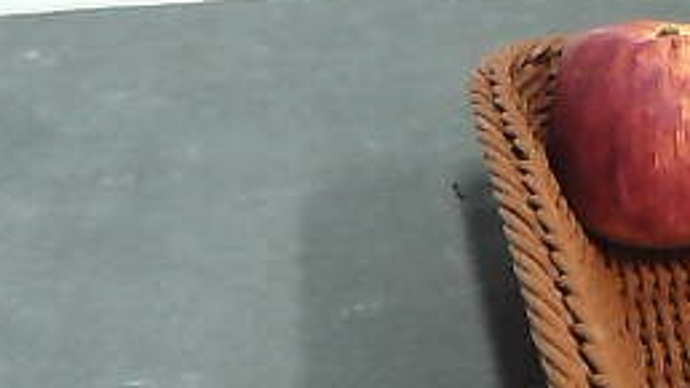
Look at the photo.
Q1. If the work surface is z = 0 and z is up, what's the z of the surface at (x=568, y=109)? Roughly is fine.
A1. approximately 2 inches

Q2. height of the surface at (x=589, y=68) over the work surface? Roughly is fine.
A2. approximately 3 inches

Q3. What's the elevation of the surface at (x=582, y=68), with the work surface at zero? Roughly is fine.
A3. approximately 3 inches

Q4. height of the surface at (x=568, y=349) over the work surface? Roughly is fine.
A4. approximately 2 inches

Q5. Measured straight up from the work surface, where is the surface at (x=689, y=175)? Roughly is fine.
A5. approximately 2 inches

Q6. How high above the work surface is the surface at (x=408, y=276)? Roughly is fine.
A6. approximately 0 inches

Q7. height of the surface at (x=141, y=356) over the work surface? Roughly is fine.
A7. approximately 0 inches

